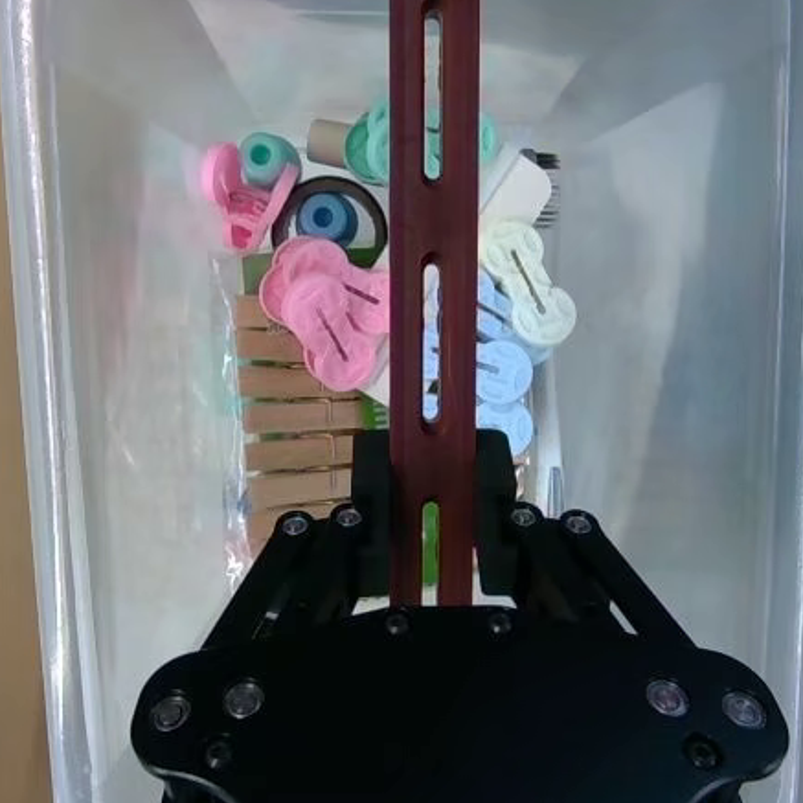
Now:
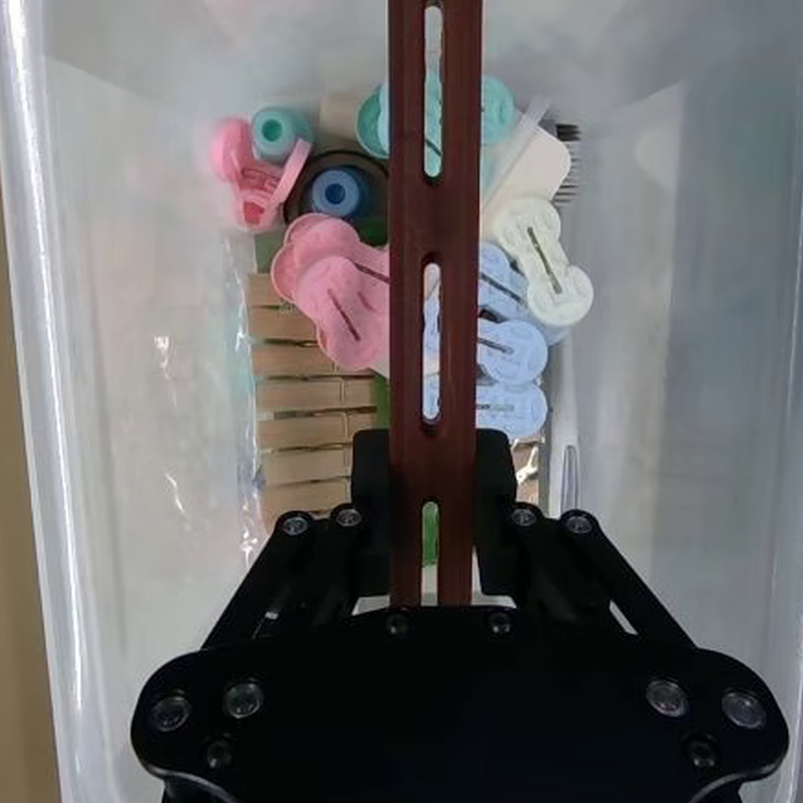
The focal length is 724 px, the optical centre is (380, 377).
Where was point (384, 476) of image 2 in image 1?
on the gripper
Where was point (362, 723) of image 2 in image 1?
on the gripper
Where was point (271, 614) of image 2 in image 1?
on the gripper
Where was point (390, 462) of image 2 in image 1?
on the gripper
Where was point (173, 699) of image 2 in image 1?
on the gripper
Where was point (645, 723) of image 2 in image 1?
on the gripper
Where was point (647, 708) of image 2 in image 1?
on the gripper
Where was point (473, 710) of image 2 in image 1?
on the gripper
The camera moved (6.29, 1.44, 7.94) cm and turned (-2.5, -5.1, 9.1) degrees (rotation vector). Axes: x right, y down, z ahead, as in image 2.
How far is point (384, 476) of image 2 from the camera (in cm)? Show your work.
In image 1: it moves with the camera, so can't triangulate
Depth ≈ 16.2 cm
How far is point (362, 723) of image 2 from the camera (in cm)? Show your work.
In image 1: it moves with the camera, so can't triangulate
Depth ≈ 10.5 cm
